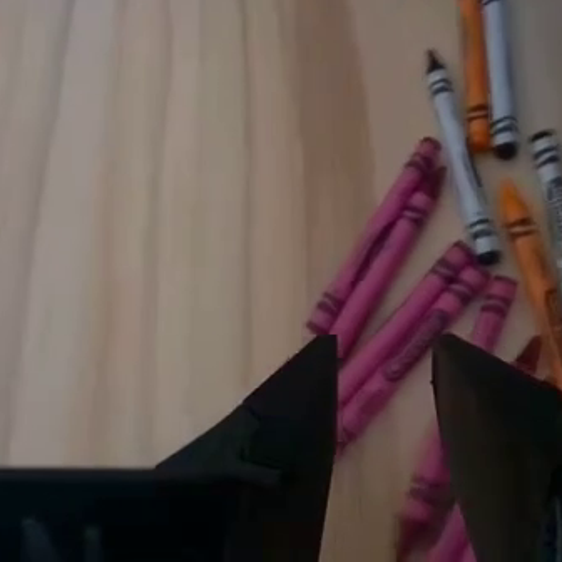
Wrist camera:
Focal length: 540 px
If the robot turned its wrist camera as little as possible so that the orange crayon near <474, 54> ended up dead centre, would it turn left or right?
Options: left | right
right
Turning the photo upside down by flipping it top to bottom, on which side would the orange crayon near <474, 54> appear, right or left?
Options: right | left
right
